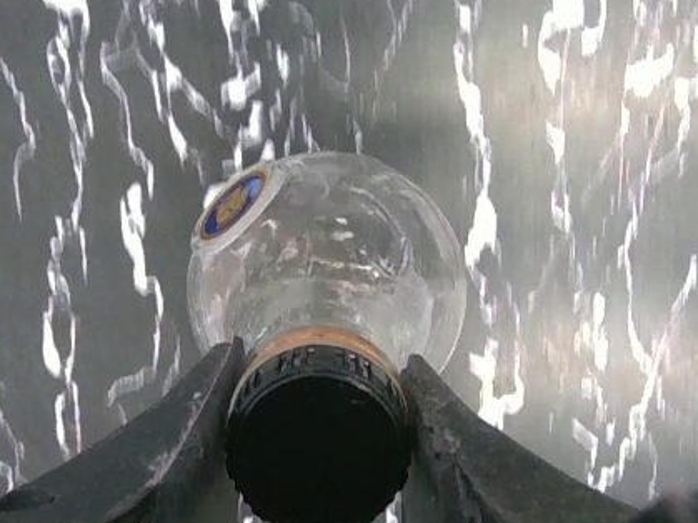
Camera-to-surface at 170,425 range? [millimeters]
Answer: 99
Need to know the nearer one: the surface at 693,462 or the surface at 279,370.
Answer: surface at 279,370
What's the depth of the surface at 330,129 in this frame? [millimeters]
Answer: 351
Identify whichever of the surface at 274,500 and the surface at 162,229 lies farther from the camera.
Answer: surface at 162,229
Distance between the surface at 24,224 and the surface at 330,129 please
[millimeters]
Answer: 174
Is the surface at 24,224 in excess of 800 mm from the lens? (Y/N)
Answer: N
